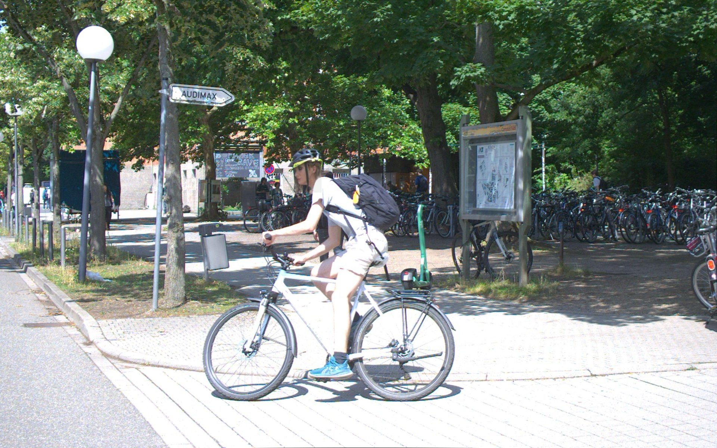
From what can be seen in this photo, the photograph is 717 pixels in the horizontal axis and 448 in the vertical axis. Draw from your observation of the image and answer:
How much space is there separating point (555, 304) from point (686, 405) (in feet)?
20.5

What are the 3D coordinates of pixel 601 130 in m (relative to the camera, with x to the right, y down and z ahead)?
(8.65, -3.13, 45.07)

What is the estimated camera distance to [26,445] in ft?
25.3

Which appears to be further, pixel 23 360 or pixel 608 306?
pixel 608 306

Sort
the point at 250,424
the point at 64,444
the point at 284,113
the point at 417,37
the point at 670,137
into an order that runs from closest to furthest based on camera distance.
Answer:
the point at 64,444, the point at 250,424, the point at 417,37, the point at 670,137, the point at 284,113

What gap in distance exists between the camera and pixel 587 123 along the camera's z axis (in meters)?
54.0

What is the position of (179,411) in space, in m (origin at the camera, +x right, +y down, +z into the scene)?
(-1.24, 1.34, 8.98)

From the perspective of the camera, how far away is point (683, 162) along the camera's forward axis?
45.1 metres

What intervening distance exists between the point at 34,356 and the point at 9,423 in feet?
12.0

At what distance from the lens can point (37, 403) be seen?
915cm

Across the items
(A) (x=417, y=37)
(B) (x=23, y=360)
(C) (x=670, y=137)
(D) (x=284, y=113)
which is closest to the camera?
(B) (x=23, y=360)

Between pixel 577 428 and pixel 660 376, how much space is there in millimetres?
1837

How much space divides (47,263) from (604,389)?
17.1 metres

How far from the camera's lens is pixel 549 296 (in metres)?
15.2

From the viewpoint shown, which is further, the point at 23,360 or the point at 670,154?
the point at 670,154

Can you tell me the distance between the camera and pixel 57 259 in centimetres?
2529

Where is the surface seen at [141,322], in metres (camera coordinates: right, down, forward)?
(-2.32, 1.10, 13.82)

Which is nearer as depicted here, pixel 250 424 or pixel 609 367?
pixel 250 424

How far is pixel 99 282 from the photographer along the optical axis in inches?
760

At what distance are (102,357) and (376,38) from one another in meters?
12.8

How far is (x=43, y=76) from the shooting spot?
31.8 meters

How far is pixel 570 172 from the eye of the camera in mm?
54879

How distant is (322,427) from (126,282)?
11.3m
